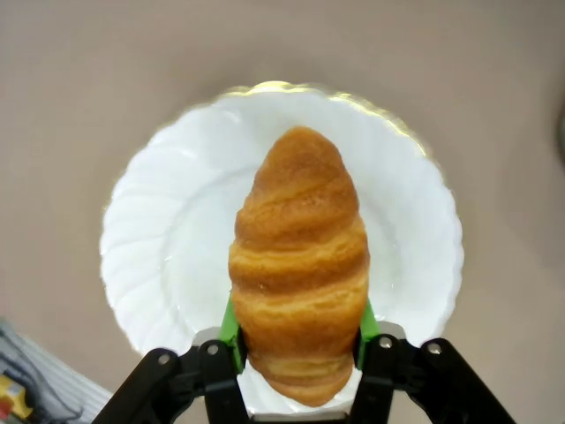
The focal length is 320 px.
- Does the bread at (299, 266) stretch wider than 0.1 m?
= No
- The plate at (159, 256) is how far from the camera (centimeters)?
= 17.8
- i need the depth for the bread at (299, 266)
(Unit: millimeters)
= 103
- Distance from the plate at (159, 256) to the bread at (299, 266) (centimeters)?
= 10.9
